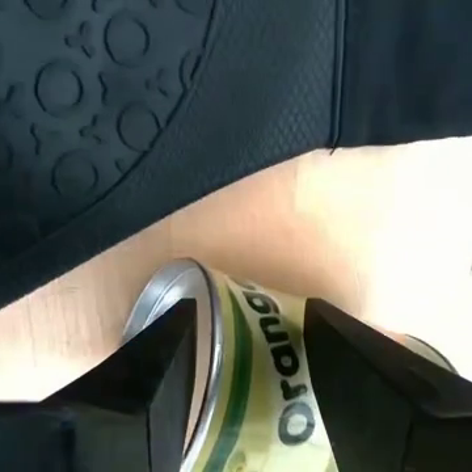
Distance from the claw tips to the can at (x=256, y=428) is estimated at 1.1 in.
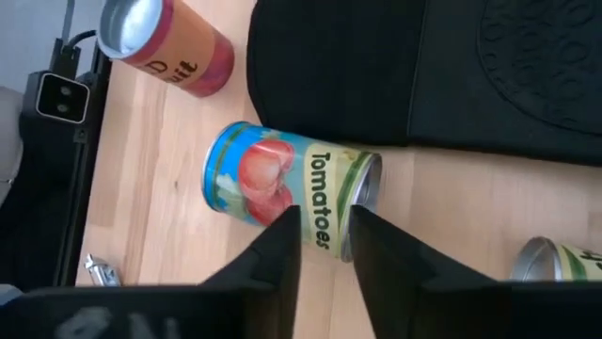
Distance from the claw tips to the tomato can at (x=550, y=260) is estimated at 4.4 in.
